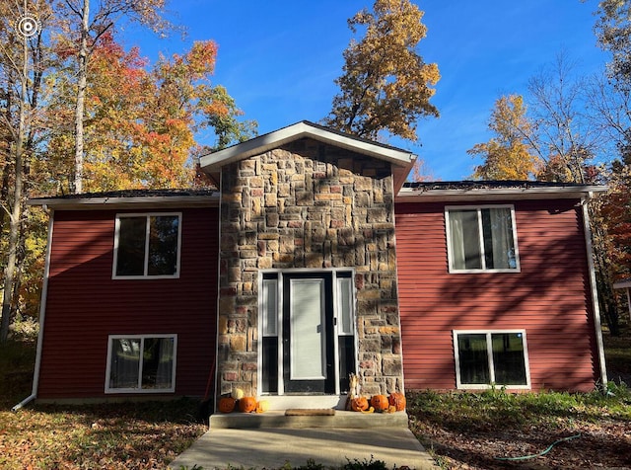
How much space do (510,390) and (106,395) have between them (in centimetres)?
794

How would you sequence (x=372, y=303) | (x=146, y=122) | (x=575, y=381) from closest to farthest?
1. (x=372, y=303)
2. (x=575, y=381)
3. (x=146, y=122)

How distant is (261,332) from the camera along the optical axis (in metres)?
7.41

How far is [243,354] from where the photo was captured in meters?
7.26

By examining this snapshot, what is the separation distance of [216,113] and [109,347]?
16621 mm

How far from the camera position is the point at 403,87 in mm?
19562

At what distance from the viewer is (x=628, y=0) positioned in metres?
17.8

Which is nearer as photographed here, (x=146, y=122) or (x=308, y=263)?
(x=308, y=263)

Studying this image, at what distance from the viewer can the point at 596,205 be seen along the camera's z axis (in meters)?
19.1

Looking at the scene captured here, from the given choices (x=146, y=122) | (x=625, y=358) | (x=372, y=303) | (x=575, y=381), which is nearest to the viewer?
(x=372, y=303)

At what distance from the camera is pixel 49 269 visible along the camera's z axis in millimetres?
9430

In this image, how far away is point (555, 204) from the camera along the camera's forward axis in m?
9.52

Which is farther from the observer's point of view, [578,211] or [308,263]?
[578,211]

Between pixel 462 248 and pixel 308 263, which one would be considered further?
pixel 462 248

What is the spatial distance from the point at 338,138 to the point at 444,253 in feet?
11.5

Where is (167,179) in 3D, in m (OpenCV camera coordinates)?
(-6.26, -2.35, 19.11)

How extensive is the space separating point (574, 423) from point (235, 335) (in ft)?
18.3

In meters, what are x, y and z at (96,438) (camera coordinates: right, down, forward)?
(-3.15, 2.93, 6.51)

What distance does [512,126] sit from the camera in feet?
77.8

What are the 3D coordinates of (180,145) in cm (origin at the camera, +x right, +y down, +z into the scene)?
(-603, -400, 2030)

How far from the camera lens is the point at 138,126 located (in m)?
18.7

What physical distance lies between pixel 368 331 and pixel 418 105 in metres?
14.5

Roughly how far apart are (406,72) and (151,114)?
1124 cm
